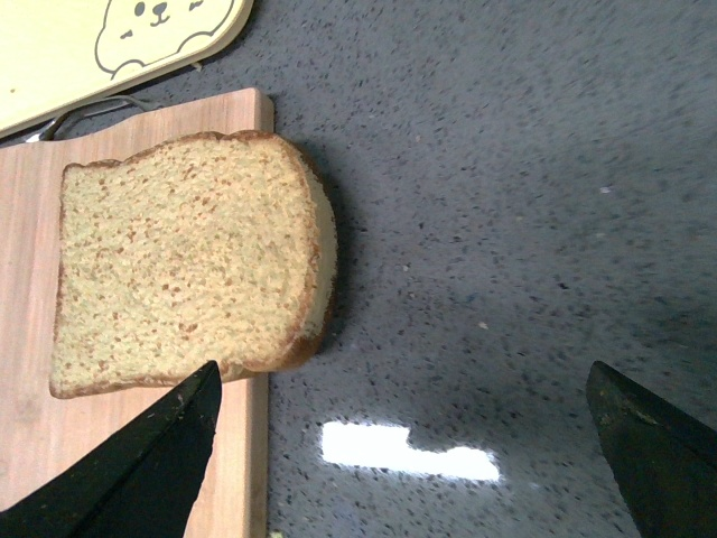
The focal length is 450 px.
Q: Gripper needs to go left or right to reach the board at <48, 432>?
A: Left, that's it.
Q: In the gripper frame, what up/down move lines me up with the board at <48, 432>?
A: You'd move 10.9 cm down.
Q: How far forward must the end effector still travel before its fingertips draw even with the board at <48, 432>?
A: 7.5 cm along the approach axis.
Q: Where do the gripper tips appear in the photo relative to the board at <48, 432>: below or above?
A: The gripper tips appear above the board at <48, 432> in the photo.
